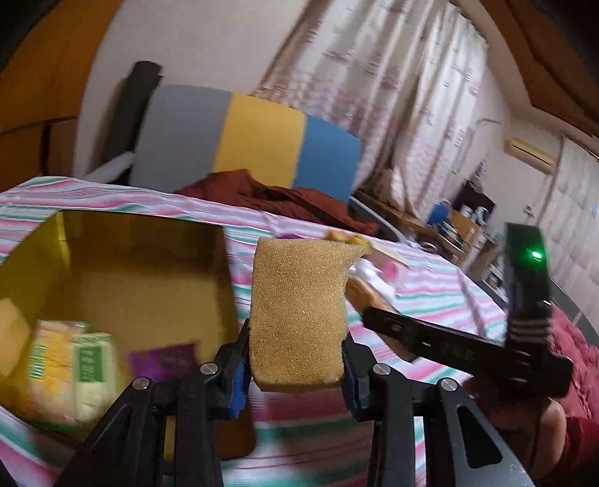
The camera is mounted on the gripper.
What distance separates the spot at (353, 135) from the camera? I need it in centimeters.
It's about 130.5 cm away.
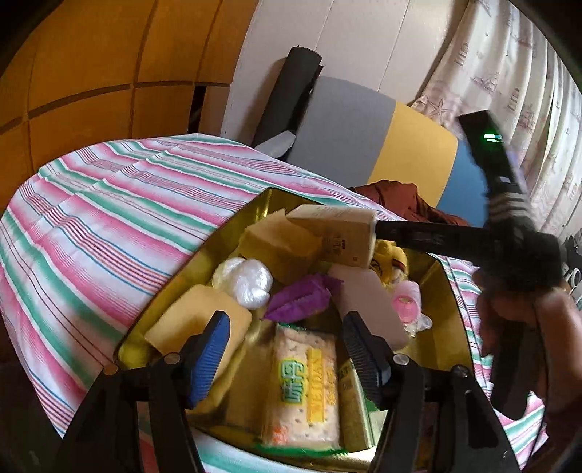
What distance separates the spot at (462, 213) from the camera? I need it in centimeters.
It's about 92.2 cm away.
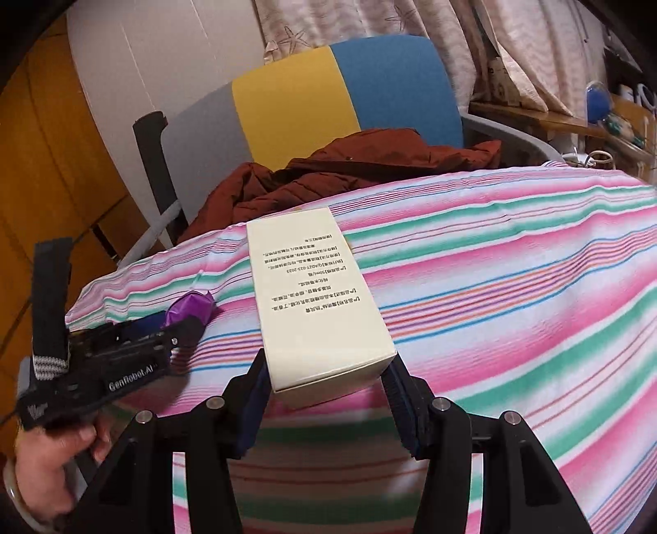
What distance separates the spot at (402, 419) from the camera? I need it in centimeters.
It's about 7.7 cm away.
